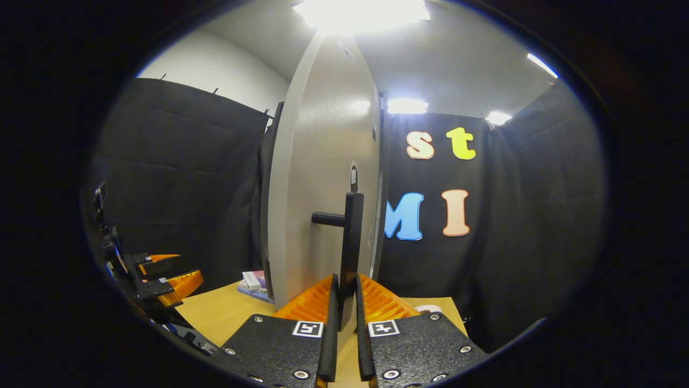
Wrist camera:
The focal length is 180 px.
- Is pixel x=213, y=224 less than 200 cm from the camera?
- Yes
